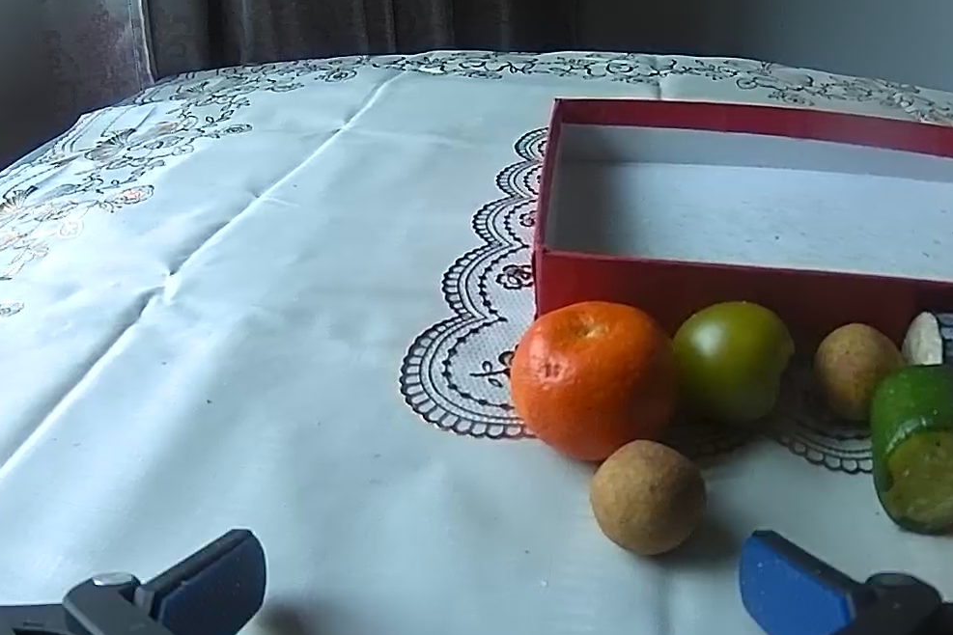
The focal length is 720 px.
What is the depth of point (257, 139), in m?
0.43
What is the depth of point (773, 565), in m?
0.12
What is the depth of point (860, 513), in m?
0.17
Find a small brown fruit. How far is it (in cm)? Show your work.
Position in the image: (646, 489)
Edges: (607, 457), (687, 537)
Span in the image = √((687 − 607)² + (537 − 457)²) = 113 px
Physical span ≈ 2.6 cm
Depth = focal length × physical span ÷ span in the image = 720 × 2.6 ÷ 113 = 16.6 cm
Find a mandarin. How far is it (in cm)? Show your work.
Position in the image: (592, 372)
Edges: (515, 410), (671, 347)
Span in the image = √((671 − 515)² + (410 − 347)²) = 168 px
Physical span ≈ 4.3 cm
Depth = focal length × physical span ÷ span in the image = 720 × 4.3 ÷ 168 = 18.4 cm
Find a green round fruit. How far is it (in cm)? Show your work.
Position in the image: (737, 345)
Edges: (726, 302), (745, 422)
Span in the image = √((745 − 726)² + (422 − 302)²) = 121 px
Physical span ≈ 3.3 cm
Depth = focal length × physical span ÷ span in the image = 720 × 3.3 ÷ 121 = 19.6 cm
